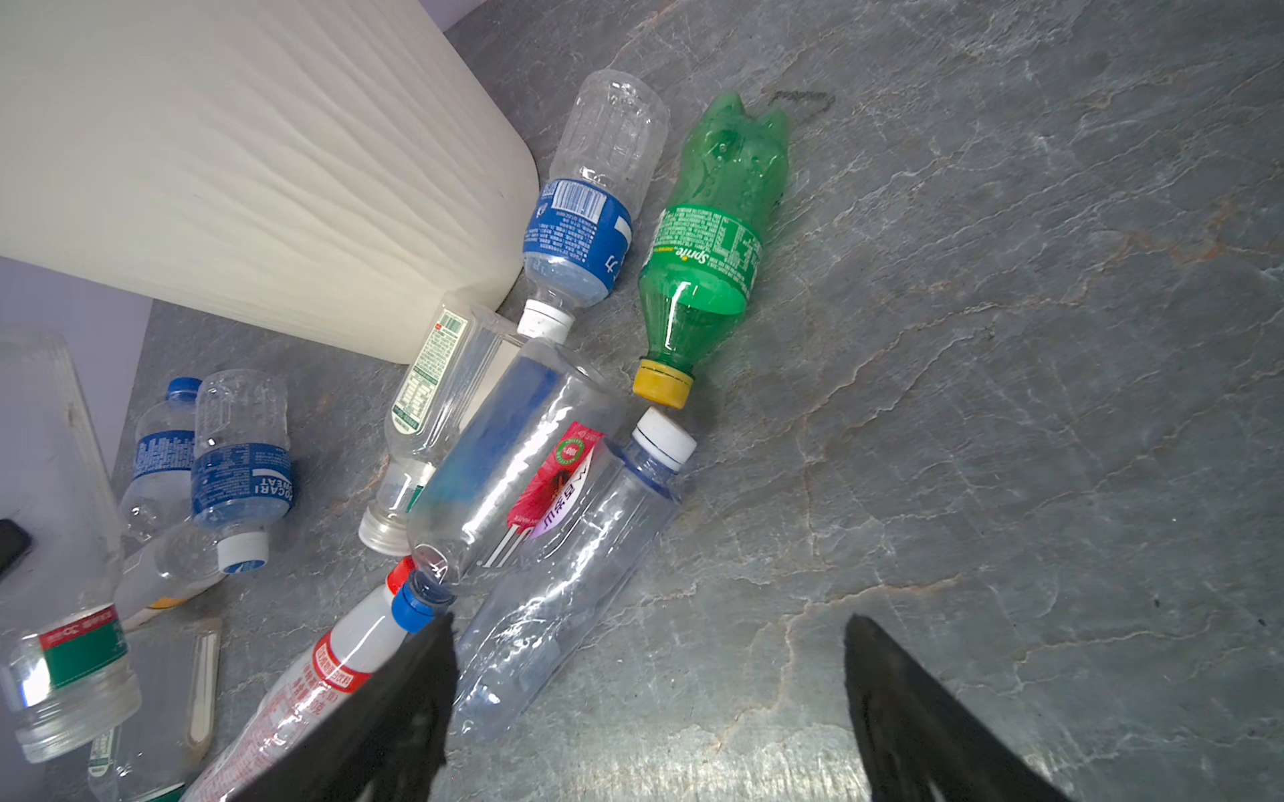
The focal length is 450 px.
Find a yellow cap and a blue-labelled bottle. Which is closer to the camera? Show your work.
Yellow cap: pixel (662, 382), depth ≈ 23.3 cm
Blue-labelled bottle: pixel (243, 480), depth ≈ 36.2 cm
Comparison: 23.3 < 36.2
Answer: yellow cap
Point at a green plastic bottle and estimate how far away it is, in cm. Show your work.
Pixel: (706, 248)
Edges: (655, 402), (752, 117)
Apparent span = √((752 - 655)² + (402 - 117)²) = 301 px
Physical span ≈ 14.9 cm
Depth = focal length × physical span / apparent span = 450 × 14.9 / 301 = 22.3 cm
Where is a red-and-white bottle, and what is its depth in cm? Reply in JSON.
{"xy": [332, 670], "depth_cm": 27.8}
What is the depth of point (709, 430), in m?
0.262
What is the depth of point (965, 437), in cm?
21.1
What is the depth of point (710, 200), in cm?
22.8
